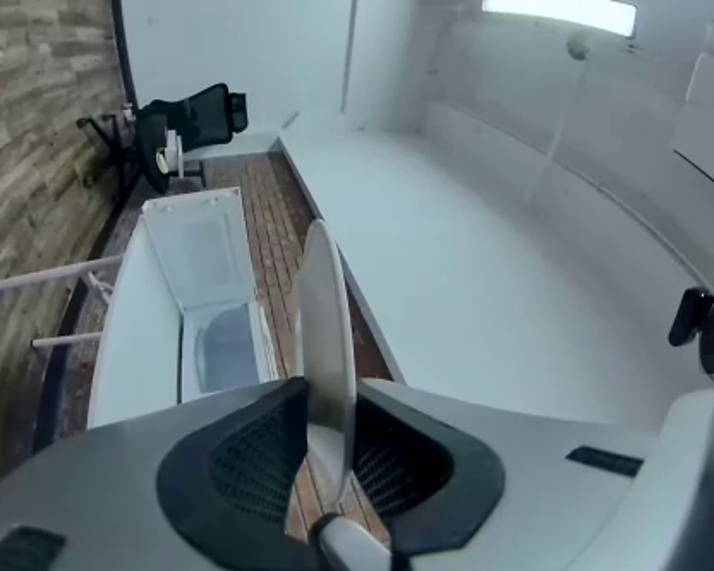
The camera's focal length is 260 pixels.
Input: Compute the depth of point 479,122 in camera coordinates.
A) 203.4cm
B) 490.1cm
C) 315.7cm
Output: A)
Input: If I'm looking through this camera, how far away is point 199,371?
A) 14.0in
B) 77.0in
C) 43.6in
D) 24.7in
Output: D)
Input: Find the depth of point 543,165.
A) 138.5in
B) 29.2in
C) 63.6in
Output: C)
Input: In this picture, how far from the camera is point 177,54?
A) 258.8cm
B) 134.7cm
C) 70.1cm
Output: B)
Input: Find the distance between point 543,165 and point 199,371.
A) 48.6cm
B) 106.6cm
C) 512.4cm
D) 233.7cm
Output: D)
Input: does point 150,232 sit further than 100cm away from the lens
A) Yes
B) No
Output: B)
